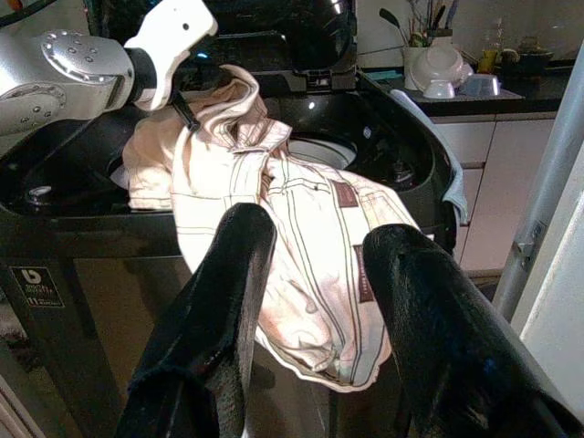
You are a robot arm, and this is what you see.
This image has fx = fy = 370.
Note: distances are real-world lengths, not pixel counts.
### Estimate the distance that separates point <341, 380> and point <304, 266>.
~4.1 inches

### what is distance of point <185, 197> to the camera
~14.5 inches

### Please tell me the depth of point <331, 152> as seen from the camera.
~27.2 inches

